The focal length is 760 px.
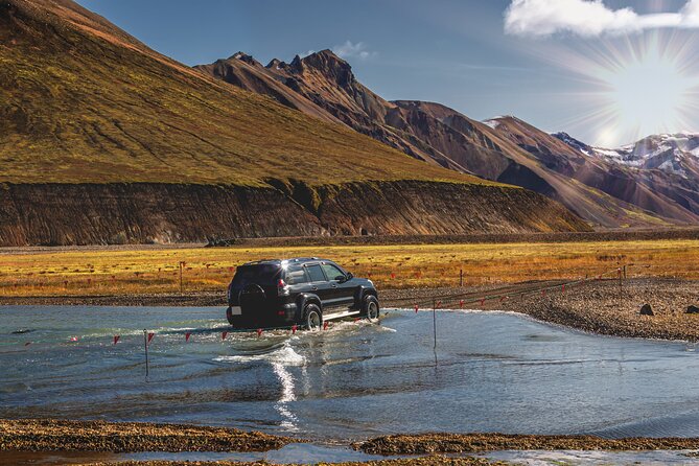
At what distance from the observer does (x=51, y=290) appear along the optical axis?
1618 inches

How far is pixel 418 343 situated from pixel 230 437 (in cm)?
1065

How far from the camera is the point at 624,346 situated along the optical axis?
63.8 feet

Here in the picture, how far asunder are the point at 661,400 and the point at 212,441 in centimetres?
779

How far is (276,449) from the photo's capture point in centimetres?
1029

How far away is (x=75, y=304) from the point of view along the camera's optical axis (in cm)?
3441

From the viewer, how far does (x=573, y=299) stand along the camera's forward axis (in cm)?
3038

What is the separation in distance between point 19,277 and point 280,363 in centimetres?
3890

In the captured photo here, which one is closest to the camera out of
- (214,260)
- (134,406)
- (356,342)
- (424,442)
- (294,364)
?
(424,442)

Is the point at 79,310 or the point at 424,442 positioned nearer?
the point at 424,442

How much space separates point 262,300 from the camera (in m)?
22.3

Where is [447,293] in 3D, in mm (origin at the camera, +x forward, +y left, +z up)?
(35594, -4626, -2830)

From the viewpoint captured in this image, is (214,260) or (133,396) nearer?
(133,396)

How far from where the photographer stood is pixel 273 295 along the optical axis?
2212 centimetres

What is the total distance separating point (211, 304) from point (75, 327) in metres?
8.61

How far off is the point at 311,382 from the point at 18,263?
207ft

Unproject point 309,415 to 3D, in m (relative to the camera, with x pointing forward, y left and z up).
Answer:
(12.55, 0.66, -3.03)

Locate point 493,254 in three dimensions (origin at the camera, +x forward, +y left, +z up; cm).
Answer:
(7531, -1437, -213)

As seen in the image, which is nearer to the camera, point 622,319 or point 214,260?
point 622,319

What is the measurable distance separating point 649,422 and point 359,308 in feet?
46.5

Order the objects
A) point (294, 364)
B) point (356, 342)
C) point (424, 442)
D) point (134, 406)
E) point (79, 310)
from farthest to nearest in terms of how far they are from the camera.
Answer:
point (79, 310) > point (356, 342) > point (294, 364) > point (134, 406) > point (424, 442)

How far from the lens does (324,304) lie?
77.8ft

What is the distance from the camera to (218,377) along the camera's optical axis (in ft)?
53.1
